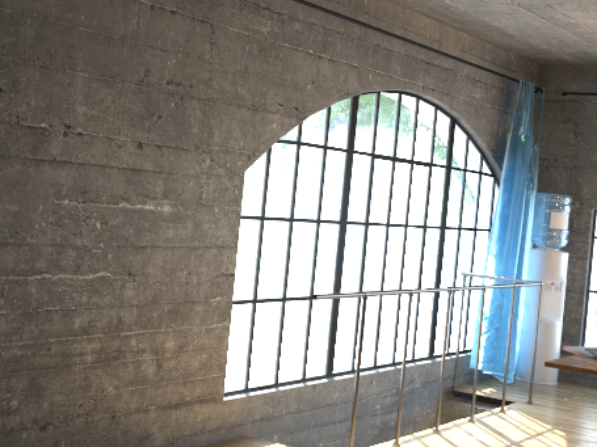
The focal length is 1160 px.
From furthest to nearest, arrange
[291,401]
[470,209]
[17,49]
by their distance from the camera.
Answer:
1. [470,209]
2. [291,401]
3. [17,49]

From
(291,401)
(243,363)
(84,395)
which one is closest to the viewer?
(84,395)

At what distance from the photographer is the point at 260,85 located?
5920 millimetres

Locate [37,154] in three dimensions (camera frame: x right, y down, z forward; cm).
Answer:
(-103, -27, 451)

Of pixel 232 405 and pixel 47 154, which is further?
pixel 232 405

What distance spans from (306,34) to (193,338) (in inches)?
71.0

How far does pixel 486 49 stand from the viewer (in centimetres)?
858

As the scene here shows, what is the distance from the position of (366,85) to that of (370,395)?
1.95 meters

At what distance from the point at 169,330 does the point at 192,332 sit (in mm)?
190

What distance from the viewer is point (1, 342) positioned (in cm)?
444

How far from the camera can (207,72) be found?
18.0 feet

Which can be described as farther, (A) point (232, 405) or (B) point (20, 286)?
(A) point (232, 405)

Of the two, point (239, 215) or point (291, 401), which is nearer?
point (239, 215)

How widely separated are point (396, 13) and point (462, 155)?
22.3 meters

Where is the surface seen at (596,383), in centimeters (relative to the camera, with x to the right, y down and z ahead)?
(229, 124, 938)

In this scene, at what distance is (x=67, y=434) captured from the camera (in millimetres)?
4851

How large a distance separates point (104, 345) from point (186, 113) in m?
1.16

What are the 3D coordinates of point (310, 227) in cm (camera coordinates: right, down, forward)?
(33, 11, 3515)

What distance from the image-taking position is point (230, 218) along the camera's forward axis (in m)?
5.79

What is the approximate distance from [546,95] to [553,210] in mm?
1007

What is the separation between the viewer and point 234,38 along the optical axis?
566cm

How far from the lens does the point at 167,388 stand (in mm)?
5461

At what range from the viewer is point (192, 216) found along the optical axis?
217 inches
